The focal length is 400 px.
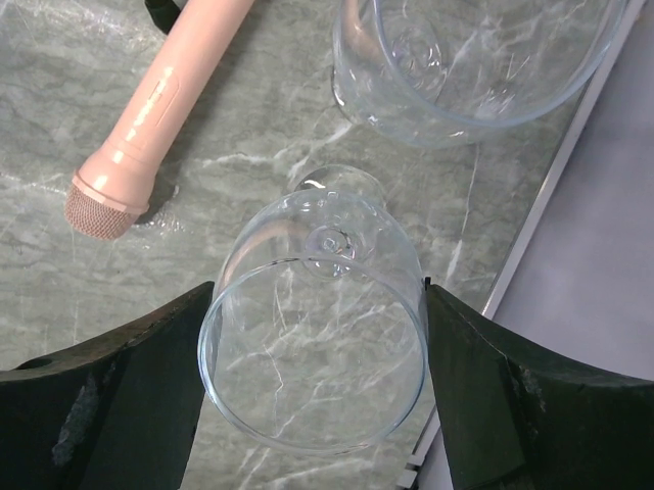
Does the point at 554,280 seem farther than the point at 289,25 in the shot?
Yes

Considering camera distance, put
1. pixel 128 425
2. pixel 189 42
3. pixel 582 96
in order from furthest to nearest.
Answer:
pixel 582 96 → pixel 189 42 → pixel 128 425

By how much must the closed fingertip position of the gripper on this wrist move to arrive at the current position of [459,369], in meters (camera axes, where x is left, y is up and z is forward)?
(-0.037, -0.014, -0.048)

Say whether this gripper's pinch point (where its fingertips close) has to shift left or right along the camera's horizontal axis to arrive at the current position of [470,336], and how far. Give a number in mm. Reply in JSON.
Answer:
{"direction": "right", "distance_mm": 37}

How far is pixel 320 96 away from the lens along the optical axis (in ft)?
0.936

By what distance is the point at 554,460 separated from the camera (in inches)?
2.42

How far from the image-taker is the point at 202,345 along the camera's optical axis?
0.126 meters

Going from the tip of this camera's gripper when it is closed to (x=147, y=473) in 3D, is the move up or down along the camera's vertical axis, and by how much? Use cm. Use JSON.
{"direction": "down", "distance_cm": 3.5}

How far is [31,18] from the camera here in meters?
0.266

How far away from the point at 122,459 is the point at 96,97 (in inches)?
10.89

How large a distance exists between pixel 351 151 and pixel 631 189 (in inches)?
7.55

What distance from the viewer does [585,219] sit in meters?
0.297

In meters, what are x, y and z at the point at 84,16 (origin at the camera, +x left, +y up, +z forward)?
(0.168, 0.151, 0.266)

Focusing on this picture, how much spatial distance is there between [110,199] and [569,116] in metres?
0.326

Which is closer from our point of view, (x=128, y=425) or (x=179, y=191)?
(x=128, y=425)

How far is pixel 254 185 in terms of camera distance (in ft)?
0.987

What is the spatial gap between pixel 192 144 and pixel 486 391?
26.8cm

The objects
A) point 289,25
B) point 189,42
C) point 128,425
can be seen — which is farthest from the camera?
point 289,25

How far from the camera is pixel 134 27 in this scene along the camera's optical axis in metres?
0.269

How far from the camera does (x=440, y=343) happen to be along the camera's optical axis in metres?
0.120

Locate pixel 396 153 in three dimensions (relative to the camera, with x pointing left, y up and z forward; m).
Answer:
(-0.046, 0.066, 0.298)

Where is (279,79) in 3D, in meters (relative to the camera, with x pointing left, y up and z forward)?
(0.039, 0.115, 0.281)

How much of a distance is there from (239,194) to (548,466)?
0.889 feet

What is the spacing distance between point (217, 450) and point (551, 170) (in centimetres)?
37.3

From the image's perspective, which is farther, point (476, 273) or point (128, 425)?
point (476, 273)

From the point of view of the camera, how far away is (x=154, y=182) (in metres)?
0.297

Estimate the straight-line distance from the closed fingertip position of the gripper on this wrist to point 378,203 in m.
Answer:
0.168
